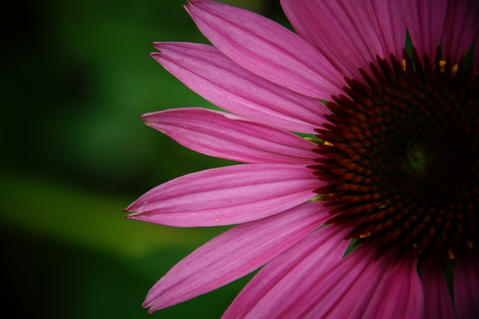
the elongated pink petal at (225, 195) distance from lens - 0.127 metres
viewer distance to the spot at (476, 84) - 0.125 metres
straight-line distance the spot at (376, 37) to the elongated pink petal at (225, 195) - 0.035 metres
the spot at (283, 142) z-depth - 0.132 metres
